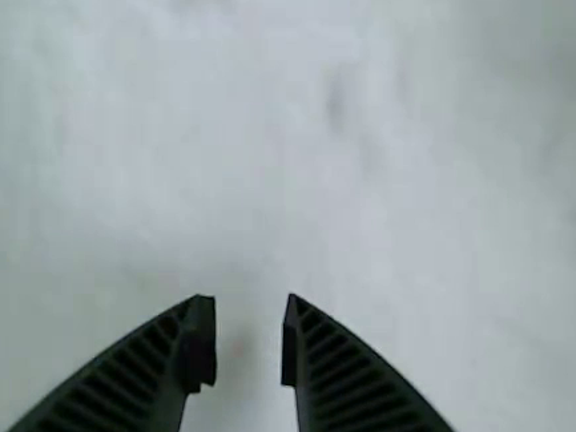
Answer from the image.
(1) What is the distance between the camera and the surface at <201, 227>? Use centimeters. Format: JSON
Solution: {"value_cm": 14.9}
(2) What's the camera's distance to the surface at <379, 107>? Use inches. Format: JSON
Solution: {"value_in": 5.8}
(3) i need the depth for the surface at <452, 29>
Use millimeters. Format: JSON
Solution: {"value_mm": 147}
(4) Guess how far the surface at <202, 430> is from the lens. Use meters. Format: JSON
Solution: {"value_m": 0.145}
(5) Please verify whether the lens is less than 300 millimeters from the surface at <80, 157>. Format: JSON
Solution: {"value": true}
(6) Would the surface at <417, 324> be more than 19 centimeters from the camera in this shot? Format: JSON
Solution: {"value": false}
